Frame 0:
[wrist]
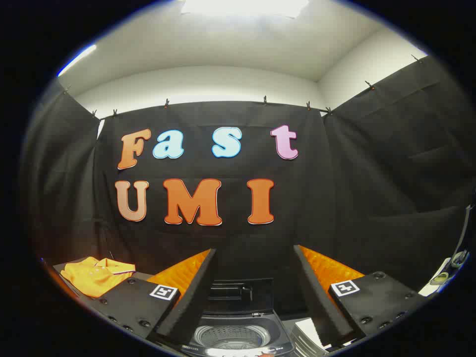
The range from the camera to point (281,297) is 32.0 inches.
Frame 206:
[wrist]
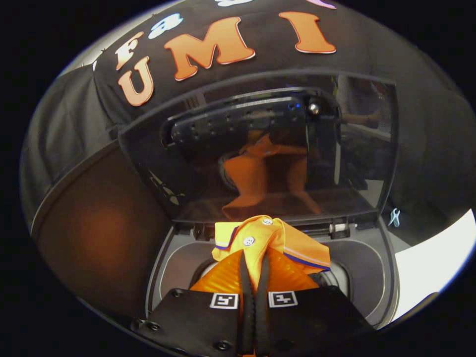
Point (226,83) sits 21.5 inches from the camera.
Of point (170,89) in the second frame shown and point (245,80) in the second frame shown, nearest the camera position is point (245,80) in the second frame shown.
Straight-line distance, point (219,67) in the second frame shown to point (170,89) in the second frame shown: 11.0 inches.
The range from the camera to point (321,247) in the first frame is 35.1 inches.
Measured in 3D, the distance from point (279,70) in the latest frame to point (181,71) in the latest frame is 16.9 inches.
